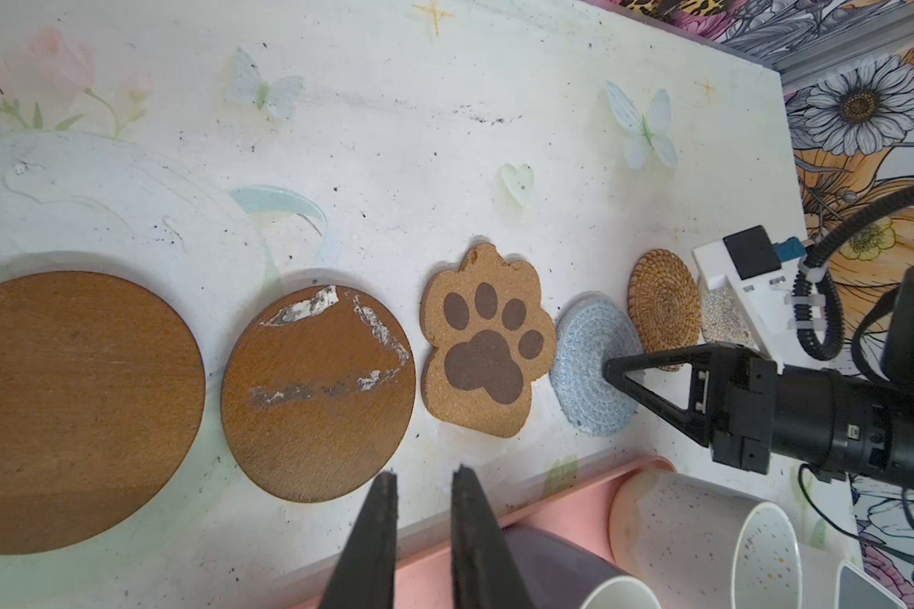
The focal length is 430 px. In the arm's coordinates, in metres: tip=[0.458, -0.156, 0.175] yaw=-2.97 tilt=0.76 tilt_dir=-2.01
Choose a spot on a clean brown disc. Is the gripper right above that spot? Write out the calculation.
Clean brown disc: pixel (35, 407)
Spot straight below the gripper: (290, 392)
Error right in the image ≈ -0.106 m
Error up in the image ≈ 0.002 m
Image right, in the arm's axes = (cos(yaw), sin(yaw)) = (cos(-2.97), sin(-2.97)) = (-0.985, -0.171)
Image up, in the arm's axes = (-sin(yaw), cos(yaw)) = (0.171, -0.985)
Move = error right · image right + error up · image up = -0.106 · (-0.985, -0.171) + 0.002 · (0.171, -0.985) = (0.105, 0.016) m
New position = tip + move = (0.458, -0.156) + (0.105, 0.016) = (0.563, -0.140) m
Length of the move = √(0.105² + 0.016²) = 0.106 m
Lined up (within 0.02 m)? 0.106 ≥ 0.02, so no
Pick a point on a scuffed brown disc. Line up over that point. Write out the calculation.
Scuffed brown disc: pixel (318, 395)
Spot straight below the gripper: (290, 392)
Error right in the image ≈ 0.015 m
Error up in the image ≈ -0.003 m
Image right, in the arm's axes = (cos(yaw), sin(yaw)) = (cos(-2.97), sin(-2.97)) = (-0.985, -0.171)
Image up, in the arm's axes = (-sin(yaw), cos(yaw)) = (0.171, -0.985)
Move = error right · image right + error up · image up = 0.015 · (-0.985, -0.171) + (-0.003) · (0.171, -0.985) = (-0.015, 0.000) m
New position = tip + move = (0.458, -0.156) + (-0.015, 0.000) = (0.443, -0.156) m
Length of the move = √((-0.015)² + 0.000²) = 0.015 m
Lined up to begin with (within 0.02 m)? 0.015 < 0.02, so yes
